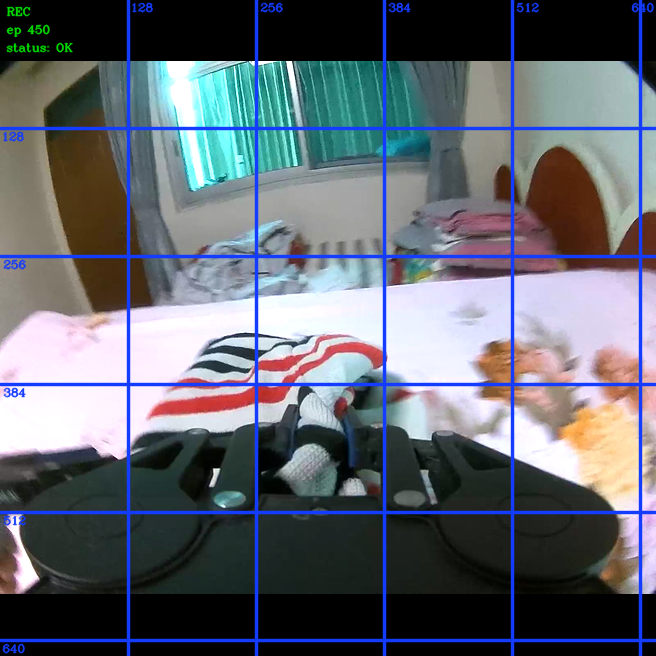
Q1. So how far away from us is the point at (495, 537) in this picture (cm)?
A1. 4.0 cm.

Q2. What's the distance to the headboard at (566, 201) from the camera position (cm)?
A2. 83.7 cm.

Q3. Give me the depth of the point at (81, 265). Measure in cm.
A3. 177.0 cm.

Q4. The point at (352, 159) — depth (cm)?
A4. 157.9 cm.

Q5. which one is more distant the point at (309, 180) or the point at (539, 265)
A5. The point at (309, 180).

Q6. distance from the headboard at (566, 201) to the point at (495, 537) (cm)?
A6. 137.9 cm.

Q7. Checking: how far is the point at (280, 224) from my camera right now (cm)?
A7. 141.6 cm.

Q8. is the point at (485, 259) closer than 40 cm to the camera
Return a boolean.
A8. False

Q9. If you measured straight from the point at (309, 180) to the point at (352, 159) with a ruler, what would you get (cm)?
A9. 30.1 cm.

